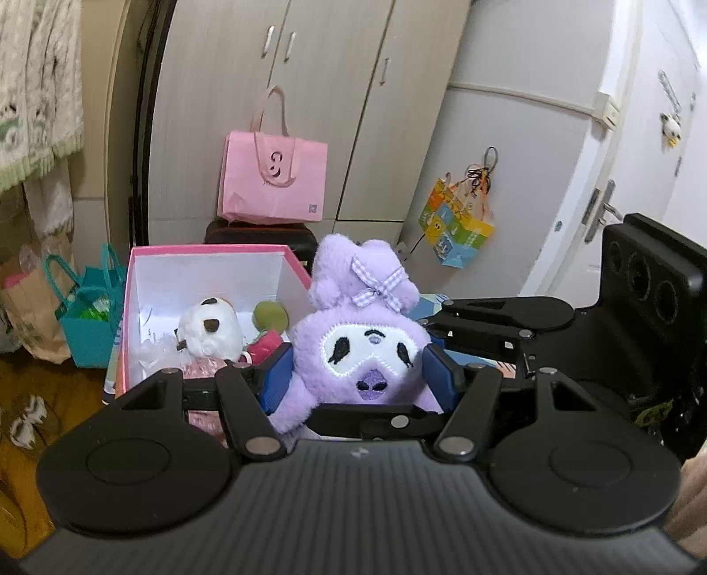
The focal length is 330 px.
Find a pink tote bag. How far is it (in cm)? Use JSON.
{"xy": [274, 181], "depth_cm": 92.8}
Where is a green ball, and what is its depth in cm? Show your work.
Pixel: (268, 315)
Opposite edges: (252, 316), (289, 318)
Size in pixels = sqrt((289 - 252)**2 + (318 - 316)**2) = 37 px
True size ~ 4.9 cm
Distance from the camera = focal length * true size / size in pixels = 330 * 4.9 / 37 = 43.7 cm
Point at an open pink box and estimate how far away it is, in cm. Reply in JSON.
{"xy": [208, 251], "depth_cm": 37.0}
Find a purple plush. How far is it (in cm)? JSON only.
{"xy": [362, 340], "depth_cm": 14.7}
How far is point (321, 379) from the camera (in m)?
0.140
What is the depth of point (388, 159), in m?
1.220
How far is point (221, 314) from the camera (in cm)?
32.6
